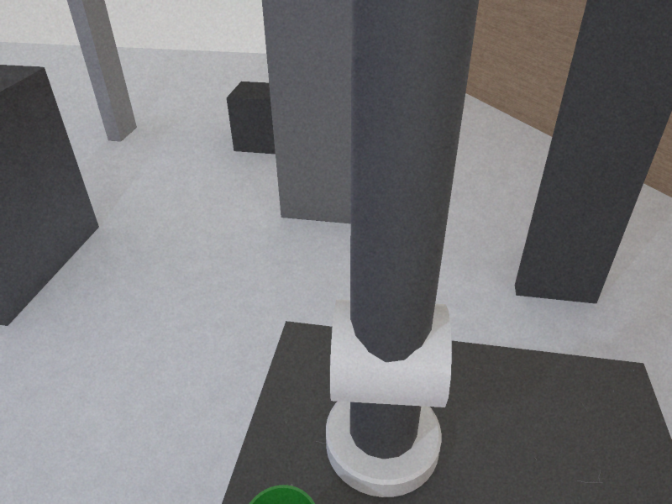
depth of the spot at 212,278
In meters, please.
2.21 metres.

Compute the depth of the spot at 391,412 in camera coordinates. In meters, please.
0.57 metres.

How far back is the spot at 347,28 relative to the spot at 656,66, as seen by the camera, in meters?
0.46 metres.

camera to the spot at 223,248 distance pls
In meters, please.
2.38 metres.

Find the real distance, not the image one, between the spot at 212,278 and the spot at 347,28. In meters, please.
1.12 metres.

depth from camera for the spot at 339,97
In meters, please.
2.15 metres.

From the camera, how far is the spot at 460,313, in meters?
2.03 metres.

